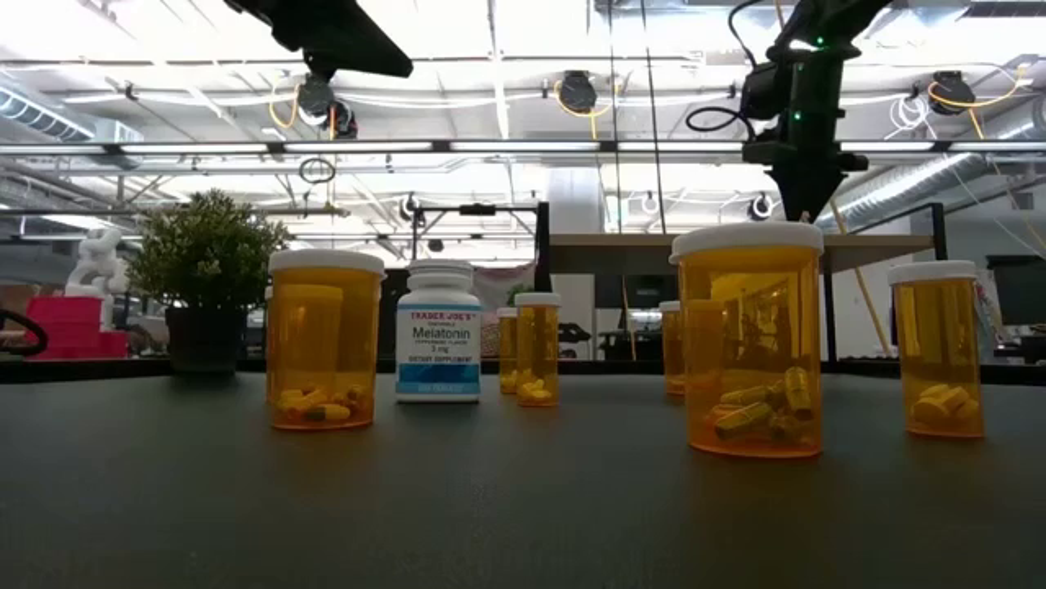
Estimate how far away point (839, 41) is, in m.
0.635
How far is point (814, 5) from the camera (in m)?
0.640
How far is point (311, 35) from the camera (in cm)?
37.1
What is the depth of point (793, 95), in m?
0.675
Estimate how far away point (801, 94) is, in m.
0.663
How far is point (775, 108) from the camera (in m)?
0.728
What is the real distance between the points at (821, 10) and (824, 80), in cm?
8.0
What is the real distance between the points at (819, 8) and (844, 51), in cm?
6.1
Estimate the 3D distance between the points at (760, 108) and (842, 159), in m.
0.127
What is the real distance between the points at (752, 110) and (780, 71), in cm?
6.4
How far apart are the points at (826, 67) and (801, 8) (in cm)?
7.8
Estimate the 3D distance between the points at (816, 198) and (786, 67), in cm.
17.6
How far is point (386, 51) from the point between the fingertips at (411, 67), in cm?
2.2
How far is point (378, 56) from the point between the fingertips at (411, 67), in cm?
2.6
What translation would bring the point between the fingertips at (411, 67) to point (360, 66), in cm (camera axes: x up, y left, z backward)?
0.2, 3.9, -0.2
